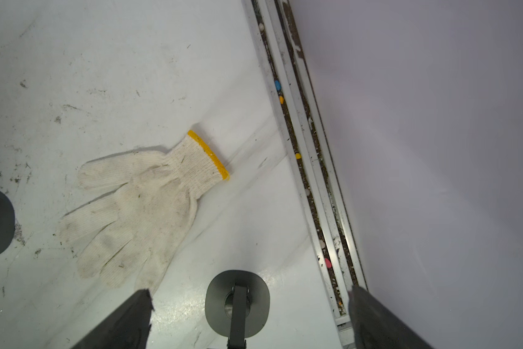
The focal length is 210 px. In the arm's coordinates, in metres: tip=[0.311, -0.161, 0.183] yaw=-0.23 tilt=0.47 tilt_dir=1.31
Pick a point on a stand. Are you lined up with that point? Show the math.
Stand: at (236, 301)
Where the gripper would land: (246, 225)
Gap right in the image ≈ -0.011 m
Gap up in the image ≈ -0.076 m
Image right, in the arm's axes = (cos(yaw), sin(yaw)) = (cos(-0.23), sin(-0.23)) = (0.974, -0.228)
Image up, in the arm's axes = (-sin(yaw), cos(yaw)) = (0.228, 0.974)
Move = gap right × image right + gap up × image up = -0.011 × (0.974, -0.228) + (-0.076) × (0.228, 0.974) = (-0.028, -0.072) m
Goal = tip + move = (0.311, -0.161) + (-0.028, -0.072) = (0.283, -0.233) m
Distance to move = √((-0.028)² + (-0.072)²) = 0.077 m
Lined up (within 0.02 m)? 0.077 ≥ 0.02, so no
